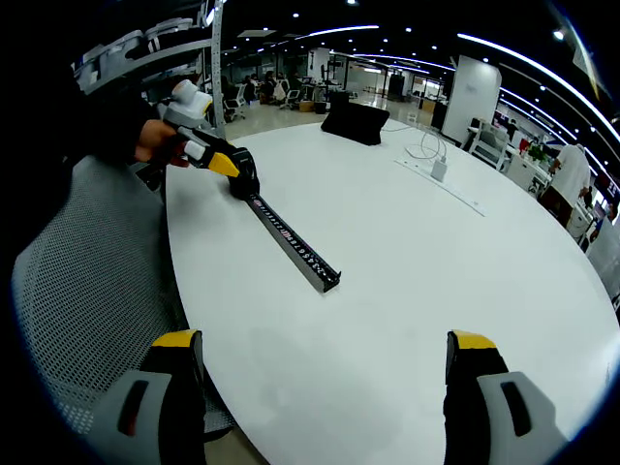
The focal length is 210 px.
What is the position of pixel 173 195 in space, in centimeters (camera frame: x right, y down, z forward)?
(-33.2, -9.9, 38.0)

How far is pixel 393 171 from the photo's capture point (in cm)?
48.2

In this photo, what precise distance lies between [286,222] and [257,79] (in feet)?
19.500

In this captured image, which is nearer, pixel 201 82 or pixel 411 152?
pixel 411 152

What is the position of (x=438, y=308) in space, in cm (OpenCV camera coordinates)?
(15.4, 9.1, 22.2)

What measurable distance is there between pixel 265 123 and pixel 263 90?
1.806 metres

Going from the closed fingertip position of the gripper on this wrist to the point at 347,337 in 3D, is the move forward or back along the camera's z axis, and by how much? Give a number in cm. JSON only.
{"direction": "forward", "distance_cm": 7.4}

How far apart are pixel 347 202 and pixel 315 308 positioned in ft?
0.694

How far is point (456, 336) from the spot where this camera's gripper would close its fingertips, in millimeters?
83

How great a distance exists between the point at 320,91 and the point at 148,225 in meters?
5.129

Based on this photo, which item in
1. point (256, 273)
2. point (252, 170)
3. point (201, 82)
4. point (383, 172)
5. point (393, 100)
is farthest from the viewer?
point (393, 100)

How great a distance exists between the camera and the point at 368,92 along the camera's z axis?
181.86 inches

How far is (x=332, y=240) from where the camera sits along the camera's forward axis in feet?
0.984

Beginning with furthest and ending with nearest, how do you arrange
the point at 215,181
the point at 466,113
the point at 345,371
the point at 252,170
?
the point at 466,113
the point at 215,181
the point at 252,170
the point at 345,371

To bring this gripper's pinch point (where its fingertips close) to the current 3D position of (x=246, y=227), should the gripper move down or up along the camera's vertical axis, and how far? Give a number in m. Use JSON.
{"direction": "up", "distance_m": 0.079}

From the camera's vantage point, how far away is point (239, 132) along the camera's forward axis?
2.889m

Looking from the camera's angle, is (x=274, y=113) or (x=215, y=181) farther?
(x=274, y=113)

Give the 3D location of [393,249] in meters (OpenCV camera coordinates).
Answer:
(0.112, 0.017, 0.292)

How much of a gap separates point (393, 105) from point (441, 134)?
1512 millimetres

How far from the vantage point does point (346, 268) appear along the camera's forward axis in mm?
264

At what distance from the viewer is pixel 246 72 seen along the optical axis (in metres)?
4.037

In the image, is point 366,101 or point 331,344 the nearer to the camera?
point 331,344

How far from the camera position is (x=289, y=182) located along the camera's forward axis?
41.1 centimetres

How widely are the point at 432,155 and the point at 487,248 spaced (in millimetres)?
467

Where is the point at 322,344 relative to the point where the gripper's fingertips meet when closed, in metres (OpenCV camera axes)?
(0.000, 0.048, 0.068)

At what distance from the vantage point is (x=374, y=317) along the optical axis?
21.7 centimetres

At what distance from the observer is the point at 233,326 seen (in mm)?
198
